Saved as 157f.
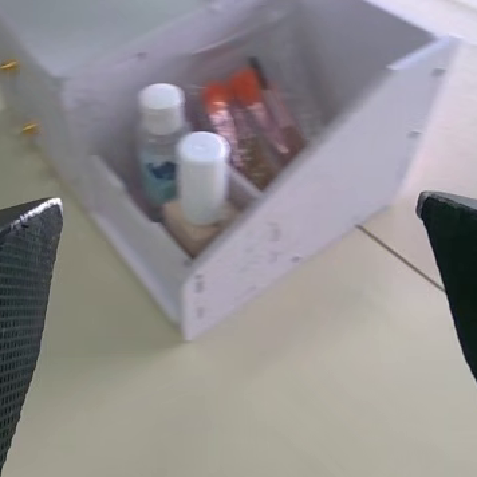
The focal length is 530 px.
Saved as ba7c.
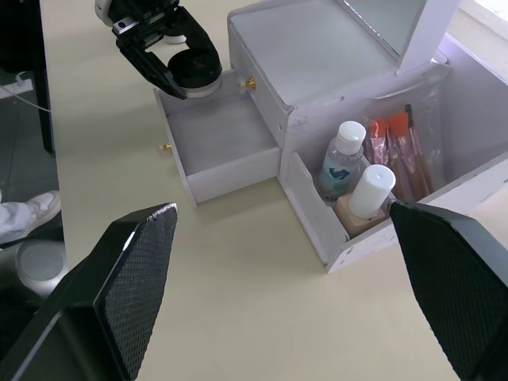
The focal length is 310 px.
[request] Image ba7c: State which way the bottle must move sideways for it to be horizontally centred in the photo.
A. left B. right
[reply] A. left
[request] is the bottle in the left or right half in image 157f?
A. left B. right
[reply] A. left
